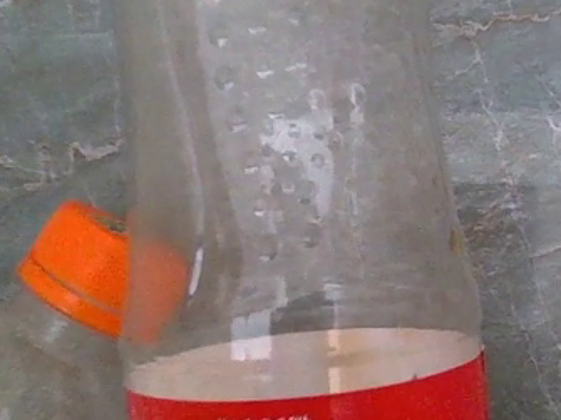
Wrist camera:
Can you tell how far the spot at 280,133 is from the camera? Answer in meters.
0.140 meters
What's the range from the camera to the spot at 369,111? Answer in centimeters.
14.4 centimeters
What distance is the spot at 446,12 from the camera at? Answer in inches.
5.5 inches
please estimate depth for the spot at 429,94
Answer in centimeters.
14.1 centimeters
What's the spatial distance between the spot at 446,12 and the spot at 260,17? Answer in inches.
1.6 inches
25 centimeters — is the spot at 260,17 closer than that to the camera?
yes
